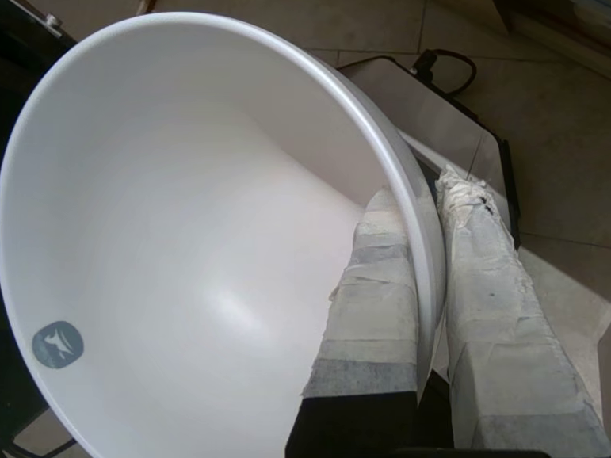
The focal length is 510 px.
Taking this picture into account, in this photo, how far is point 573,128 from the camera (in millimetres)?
876

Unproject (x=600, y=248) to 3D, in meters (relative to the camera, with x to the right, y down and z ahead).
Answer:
(0.537, 0.036, 0.862)

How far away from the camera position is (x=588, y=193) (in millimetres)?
869

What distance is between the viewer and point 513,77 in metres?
0.92

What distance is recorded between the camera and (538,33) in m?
0.82

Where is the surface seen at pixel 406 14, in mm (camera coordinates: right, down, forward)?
(207, -437, 1013)

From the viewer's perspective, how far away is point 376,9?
1043 mm

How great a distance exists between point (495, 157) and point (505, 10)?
25.4 centimetres

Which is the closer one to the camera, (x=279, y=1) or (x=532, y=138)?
(x=532, y=138)

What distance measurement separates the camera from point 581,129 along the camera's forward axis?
2.849 feet

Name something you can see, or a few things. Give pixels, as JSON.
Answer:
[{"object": "dish", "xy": [176, 250]}]

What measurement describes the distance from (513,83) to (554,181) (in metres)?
0.20

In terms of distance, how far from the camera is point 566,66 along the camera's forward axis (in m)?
0.88

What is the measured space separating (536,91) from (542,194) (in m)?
0.20

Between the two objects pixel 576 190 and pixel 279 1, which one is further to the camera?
pixel 279 1

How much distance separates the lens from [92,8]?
1207mm

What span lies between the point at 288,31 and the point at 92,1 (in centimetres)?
43.7
